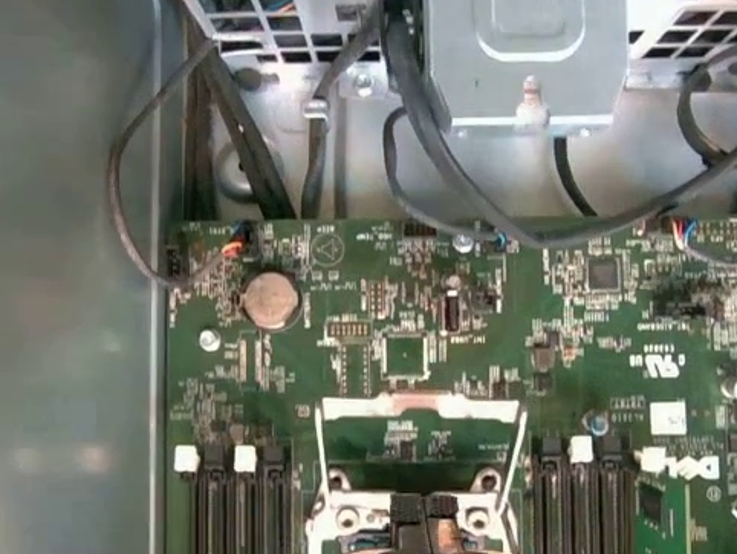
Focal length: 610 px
Taking depth into account, the cpu cover @ 421,403 and the spot at pixel 335,514 are 0.050 m apart.
The photo places the spot at pixel 213,77 at a depth of 0.236 m.
The camera sees the cpu cover @ 421,403 at a depth of 0.221 m.
